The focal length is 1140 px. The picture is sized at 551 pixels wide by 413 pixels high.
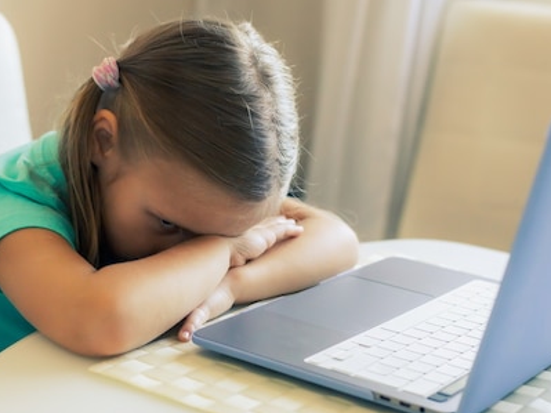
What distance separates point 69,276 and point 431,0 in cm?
131

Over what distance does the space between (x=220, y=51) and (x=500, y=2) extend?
3.68ft

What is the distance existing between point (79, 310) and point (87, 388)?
0.30ft

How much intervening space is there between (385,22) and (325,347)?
125cm

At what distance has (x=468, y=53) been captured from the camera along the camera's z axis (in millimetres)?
2117

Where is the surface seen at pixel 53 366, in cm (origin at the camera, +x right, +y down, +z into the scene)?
(-19, 14, 99)

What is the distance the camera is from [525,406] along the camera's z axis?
97 cm

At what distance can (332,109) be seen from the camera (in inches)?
88.6

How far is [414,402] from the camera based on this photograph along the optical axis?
91 centimetres

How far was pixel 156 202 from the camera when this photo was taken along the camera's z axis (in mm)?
1138

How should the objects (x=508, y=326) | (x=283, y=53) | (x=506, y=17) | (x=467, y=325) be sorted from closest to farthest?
(x=508, y=326), (x=467, y=325), (x=506, y=17), (x=283, y=53)

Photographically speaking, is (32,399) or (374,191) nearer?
(32,399)

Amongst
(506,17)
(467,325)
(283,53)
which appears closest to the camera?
(467,325)

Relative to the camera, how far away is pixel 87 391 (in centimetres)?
94

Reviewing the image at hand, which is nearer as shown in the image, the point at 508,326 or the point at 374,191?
the point at 508,326

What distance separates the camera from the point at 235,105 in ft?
3.63

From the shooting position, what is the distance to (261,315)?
112 cm

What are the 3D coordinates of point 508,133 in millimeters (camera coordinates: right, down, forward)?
(421, -132, 2082)

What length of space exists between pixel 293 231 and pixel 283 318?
0.70 ft

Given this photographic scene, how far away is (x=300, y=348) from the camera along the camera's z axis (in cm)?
102

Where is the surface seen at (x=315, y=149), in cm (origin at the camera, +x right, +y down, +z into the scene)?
(8, -11, 230)

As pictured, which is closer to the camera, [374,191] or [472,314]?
[472,314]

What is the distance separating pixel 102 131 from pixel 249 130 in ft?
0.57
